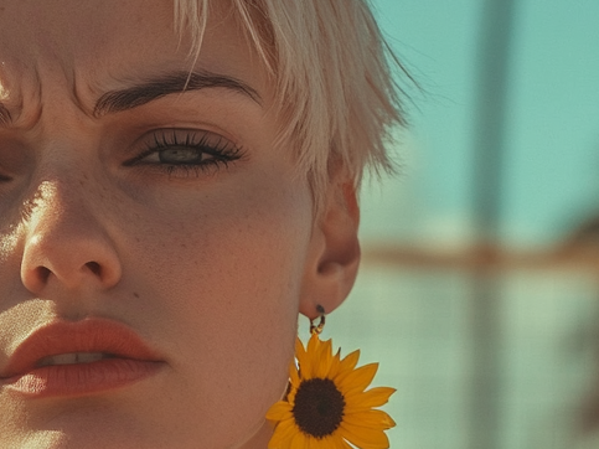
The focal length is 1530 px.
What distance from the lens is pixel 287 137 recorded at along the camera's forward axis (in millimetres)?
1336

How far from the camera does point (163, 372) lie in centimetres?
119

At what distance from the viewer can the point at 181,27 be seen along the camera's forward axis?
1.27 m

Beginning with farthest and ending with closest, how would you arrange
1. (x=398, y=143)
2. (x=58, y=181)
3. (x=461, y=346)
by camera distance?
(x=461, y=346)
(x=398, y=143)
(x=58, y=181)

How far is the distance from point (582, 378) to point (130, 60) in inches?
903

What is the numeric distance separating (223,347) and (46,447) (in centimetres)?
17

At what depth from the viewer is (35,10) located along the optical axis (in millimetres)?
1238

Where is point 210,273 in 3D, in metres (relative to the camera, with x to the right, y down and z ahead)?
(-0.07, 0.04, 1.24)

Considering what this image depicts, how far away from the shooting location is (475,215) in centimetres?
2040

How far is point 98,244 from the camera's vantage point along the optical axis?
46.1 inches

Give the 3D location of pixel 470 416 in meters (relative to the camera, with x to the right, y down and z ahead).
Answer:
(2.06, 2.33, 18.85)

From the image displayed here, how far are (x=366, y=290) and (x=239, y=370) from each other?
7953 mm

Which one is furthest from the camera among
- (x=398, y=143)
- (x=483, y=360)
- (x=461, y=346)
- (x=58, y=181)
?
(x=483, y=360)

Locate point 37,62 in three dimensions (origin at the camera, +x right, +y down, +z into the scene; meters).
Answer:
(-0.21, -0.13, 1.22)

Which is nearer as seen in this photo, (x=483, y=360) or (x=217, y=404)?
(x=217, y=404)

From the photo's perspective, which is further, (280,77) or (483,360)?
(483,360)

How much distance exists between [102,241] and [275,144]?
0.71 ft

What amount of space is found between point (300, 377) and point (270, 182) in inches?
7.5

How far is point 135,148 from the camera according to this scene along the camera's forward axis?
126cm

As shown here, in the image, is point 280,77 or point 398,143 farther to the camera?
point 398,143

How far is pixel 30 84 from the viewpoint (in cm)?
122

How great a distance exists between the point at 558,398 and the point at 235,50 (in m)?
13.8

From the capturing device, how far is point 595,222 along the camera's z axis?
25179 millimetres
